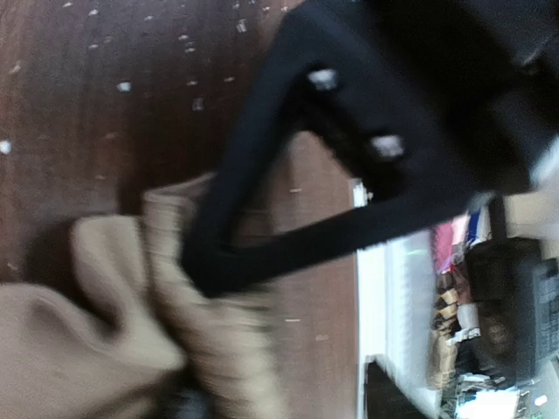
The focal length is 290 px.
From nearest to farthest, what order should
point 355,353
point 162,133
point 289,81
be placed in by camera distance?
point 289,81 < point 162,133 < point 355,353

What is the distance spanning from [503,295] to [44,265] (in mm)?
139

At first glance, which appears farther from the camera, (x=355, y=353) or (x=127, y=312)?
(x=355, y=353)

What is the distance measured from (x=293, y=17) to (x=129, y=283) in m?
0.08

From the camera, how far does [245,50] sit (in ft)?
0.41

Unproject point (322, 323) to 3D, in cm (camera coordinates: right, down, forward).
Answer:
(2.1, 6.1, 16.4)

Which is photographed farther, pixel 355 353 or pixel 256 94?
pixel 355 353

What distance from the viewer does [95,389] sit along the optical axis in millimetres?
61

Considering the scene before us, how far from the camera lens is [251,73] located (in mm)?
128

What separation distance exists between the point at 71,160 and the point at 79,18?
0.155ft

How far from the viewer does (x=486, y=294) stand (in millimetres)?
89

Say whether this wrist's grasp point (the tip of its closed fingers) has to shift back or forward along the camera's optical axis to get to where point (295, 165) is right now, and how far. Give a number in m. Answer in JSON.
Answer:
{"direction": "forward", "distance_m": 0.059}

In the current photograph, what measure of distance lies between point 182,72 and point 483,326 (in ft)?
0.50

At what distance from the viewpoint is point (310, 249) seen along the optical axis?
7.1cm

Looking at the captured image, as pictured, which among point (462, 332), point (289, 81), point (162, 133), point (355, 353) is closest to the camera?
point (289, 81)

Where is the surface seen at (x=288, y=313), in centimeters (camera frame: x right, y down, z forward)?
(0.1, 4.7, 13.8)

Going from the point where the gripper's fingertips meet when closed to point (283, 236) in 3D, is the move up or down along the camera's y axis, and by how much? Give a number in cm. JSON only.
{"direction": "up", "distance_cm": 4.9}

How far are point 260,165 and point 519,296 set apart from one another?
91 millimetres

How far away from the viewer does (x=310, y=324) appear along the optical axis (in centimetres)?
15.3

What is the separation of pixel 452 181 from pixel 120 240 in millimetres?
85

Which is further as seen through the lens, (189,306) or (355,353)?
(355,353)

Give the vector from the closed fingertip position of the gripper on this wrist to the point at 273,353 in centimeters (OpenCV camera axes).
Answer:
(-0.7, 1.0, 3.4)

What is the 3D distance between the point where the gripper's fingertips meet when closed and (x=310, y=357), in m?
0.07

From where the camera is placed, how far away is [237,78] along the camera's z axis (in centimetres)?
12.1

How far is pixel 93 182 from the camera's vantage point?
2.73 inches

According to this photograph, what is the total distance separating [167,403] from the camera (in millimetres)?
68

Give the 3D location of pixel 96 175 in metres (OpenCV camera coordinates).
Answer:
(-0.054, -0.012, 0.070)
